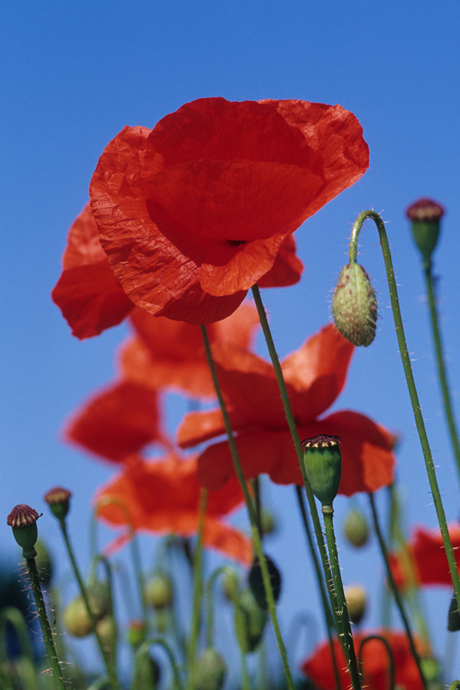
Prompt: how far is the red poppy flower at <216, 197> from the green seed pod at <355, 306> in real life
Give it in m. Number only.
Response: 0.047

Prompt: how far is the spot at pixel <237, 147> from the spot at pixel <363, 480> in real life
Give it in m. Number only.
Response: 0.106

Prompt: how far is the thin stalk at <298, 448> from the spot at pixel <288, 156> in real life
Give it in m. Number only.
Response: 0.075

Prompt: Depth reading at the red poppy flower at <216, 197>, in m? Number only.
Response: 0.319

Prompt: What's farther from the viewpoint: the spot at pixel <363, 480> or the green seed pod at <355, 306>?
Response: spot at pixel <363, 480>

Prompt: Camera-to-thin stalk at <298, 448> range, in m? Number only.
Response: 0.310

